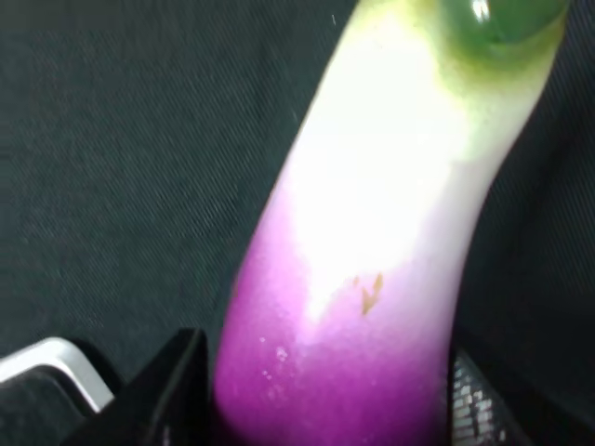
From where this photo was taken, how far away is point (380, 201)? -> 8cm
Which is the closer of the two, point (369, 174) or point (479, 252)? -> point (369, 174)
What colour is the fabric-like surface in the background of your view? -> Very dark, nearly black.
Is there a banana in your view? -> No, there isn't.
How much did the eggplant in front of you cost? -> I can't tell its price from a photo.
